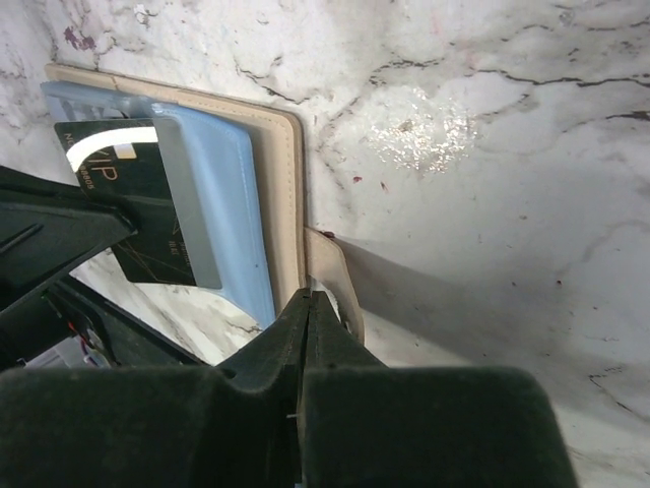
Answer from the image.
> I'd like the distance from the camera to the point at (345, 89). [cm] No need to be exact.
11 cm.
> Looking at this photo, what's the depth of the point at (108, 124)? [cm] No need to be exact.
Its depth is about 16 cm.
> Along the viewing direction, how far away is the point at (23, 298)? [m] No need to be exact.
I'd estimate 0.18 m.
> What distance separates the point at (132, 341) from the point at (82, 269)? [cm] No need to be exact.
About 8 cm, straight-line.
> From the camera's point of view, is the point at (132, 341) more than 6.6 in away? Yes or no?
yes
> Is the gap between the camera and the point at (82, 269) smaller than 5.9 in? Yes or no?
no
